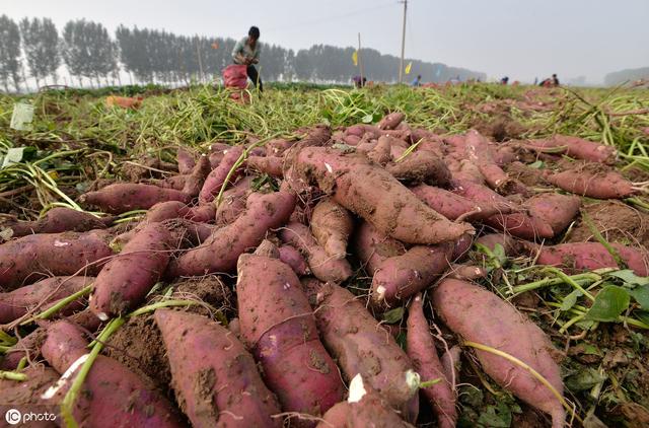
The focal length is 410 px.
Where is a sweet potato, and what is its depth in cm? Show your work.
Pixel: (375, 196)
Endpoints: (298, 153), (456, 238)
Apparent size = √((456 - 298)² + (238 - 153)²) = 179 px
Actual size ≈ 24.3 cm
Distance from the camera = focal length × actual size / apparent size = 410 × 24.3 / 179 = 55.7 cm
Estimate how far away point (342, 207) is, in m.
0.593
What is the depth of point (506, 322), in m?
0.476
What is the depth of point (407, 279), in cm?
49.1
